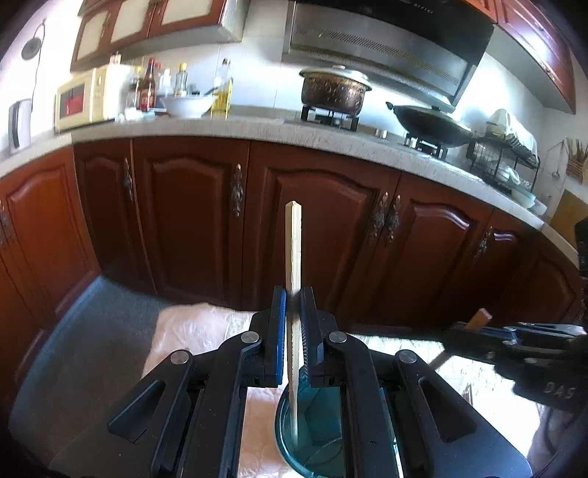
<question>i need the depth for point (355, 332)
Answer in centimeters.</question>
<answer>86.2 centimeters</answer>
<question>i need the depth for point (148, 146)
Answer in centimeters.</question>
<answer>54.3 centimeters</answer>
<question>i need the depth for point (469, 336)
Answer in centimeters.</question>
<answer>10.2 centimeters</answer>
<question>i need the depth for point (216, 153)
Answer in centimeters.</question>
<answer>55.0 centimeters</answer>
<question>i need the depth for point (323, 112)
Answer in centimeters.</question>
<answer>73.1 centimeters</answer>
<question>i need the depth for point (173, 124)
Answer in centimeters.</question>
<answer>49.7 centimeters</answer>
